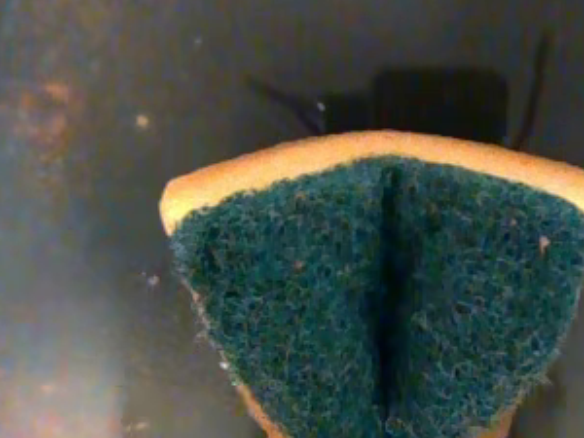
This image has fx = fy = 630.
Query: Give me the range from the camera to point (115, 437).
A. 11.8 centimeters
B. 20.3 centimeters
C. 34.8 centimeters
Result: A. 11.8 centimeters
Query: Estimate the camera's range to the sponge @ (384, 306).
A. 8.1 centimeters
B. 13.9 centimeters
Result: A. 8.1 centimeters
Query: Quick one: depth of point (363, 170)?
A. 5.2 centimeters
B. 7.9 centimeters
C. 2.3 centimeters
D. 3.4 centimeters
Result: B. 7.9 centimeters
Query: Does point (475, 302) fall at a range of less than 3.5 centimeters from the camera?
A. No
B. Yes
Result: A. No
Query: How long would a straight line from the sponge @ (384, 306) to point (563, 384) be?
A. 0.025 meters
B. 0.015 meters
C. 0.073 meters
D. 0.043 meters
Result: D. 0.043 meters
